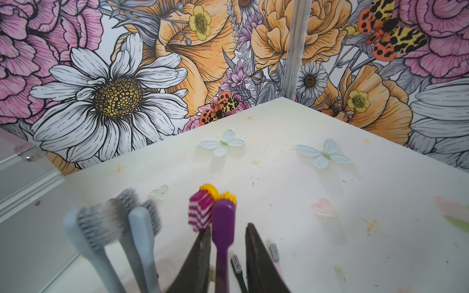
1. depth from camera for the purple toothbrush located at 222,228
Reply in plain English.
8.7 cm, roughly.
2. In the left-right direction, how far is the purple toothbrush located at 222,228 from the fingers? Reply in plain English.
Roughly 0.4 cm left.
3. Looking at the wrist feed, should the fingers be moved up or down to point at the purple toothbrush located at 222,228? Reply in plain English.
Head up to aim at the purple toothbrush located at 222,228.
